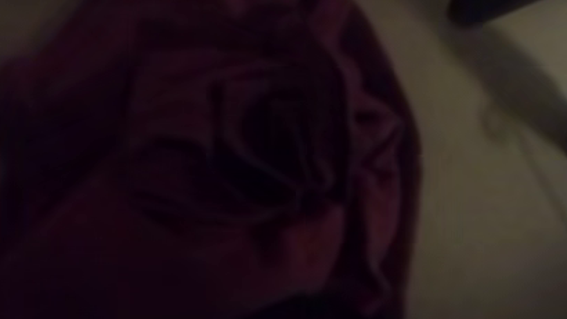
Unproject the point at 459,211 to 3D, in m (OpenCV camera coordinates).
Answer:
(0.123, 0.036, 0.316)

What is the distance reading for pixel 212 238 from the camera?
20.0cm

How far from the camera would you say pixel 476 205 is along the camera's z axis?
32.4 cm

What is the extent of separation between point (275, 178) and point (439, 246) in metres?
0.146

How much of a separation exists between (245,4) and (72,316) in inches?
7.21

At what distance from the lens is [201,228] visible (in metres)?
0.200

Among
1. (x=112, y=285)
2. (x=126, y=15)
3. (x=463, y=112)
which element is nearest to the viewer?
(x=112, y=285)

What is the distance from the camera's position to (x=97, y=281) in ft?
0.591

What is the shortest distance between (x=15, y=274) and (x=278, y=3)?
0.640ft

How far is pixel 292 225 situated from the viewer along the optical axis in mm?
211

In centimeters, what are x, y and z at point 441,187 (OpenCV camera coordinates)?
(10.9, 1.9, 31.7)

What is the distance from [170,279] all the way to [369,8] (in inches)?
9.98

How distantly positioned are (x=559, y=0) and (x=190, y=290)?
1.800 ft

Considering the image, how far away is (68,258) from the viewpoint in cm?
17.7

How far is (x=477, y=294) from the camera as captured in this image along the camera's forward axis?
29.9 cm

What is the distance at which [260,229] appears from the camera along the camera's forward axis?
0.207m

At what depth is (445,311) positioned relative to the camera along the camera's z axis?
0.285 meters

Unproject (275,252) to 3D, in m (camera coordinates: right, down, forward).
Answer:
(-0.004, 0.040, 0.207)

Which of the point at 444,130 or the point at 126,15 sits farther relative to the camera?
the point at 444,130

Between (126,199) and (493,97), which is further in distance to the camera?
(493,97)

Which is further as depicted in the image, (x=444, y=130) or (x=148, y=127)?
(x=444, y=130)

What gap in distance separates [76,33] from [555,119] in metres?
0.407

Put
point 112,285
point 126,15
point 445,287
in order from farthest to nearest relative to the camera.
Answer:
1. point 445,287
2. point 126,15
3. point 112,285
